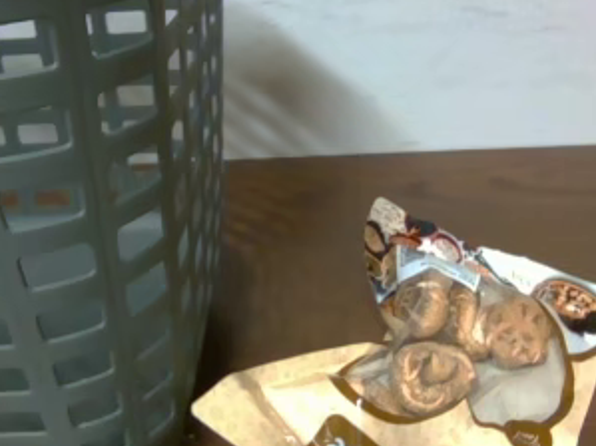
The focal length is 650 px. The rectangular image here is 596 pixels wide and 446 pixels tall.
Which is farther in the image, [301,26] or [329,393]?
[301,26]

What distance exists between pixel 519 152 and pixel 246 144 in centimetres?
25.7

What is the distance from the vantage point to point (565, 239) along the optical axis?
0.47 metres

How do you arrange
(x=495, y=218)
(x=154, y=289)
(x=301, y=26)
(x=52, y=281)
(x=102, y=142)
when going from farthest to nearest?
1. (x=301, y=26)
2. (x=495, y=218)
3. (x=154, y=289)
4. (x=52, y=281)
5. (x=102, y=142)

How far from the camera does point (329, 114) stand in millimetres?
610

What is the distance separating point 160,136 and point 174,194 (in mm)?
29

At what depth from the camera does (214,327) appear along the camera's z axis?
0.40 metres

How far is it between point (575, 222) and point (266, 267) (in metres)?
0.24

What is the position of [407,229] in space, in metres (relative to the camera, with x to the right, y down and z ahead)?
(0.064, 0.005, 0.379)

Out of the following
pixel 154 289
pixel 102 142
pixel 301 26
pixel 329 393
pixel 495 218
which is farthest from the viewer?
pixel 301 26

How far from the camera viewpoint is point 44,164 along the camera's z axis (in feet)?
0.60

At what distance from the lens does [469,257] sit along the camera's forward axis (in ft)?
1.22

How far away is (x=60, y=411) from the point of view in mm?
234

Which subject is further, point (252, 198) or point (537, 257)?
point (252, 198)

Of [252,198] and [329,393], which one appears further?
[252,198]

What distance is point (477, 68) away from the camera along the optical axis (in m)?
0.59

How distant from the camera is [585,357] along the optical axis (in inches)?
13.96

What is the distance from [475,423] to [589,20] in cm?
40.3

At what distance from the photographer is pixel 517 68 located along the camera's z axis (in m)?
0.59

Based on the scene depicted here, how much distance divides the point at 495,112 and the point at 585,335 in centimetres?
29.4

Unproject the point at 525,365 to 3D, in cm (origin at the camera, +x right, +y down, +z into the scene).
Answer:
(12.0, 7.6, 34.1)

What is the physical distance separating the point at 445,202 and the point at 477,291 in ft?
0.64

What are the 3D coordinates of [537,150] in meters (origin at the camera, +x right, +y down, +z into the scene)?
(0.223, -0.067, 0.612)
